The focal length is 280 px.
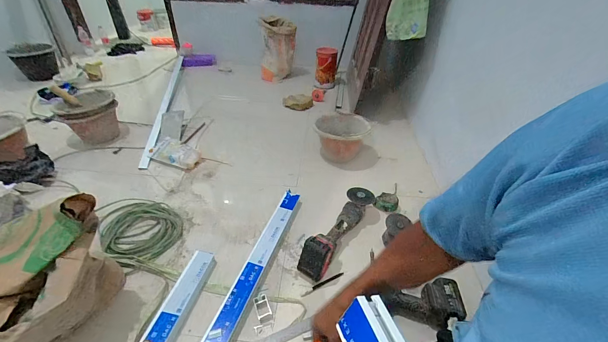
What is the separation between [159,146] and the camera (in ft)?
4.27

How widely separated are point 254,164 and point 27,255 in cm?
78.8

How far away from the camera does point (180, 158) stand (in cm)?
122.0

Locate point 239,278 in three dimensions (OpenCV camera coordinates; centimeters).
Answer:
(-18.2, 30.4, 79.6)

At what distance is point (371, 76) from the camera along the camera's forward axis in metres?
1.38

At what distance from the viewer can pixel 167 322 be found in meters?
0.70

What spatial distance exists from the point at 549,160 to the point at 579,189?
0.03 m

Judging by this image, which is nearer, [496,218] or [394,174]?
[496,218]

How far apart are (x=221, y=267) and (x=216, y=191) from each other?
0.40 metres

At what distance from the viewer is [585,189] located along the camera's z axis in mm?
188

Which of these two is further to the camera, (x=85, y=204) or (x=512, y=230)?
(x=85, y=204)

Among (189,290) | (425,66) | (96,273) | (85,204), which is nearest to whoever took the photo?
(85,204)

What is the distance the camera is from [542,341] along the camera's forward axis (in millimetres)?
191

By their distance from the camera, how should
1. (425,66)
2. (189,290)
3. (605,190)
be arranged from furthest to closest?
(425,66) > (189,290) > (605,190)

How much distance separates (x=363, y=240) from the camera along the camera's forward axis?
0.97m

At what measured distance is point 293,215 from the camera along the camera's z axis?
101.5 cm

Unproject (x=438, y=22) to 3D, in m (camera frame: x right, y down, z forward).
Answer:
(0.586, -0.646, 1.219)

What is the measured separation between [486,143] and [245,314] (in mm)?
1292

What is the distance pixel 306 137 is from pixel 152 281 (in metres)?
0.81

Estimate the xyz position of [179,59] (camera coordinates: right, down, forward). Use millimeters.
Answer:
(-932, -834, 2097)

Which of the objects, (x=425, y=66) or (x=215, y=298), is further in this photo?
(x=425, y=66)

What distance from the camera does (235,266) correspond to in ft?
2.84

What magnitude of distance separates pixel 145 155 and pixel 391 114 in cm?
126.9
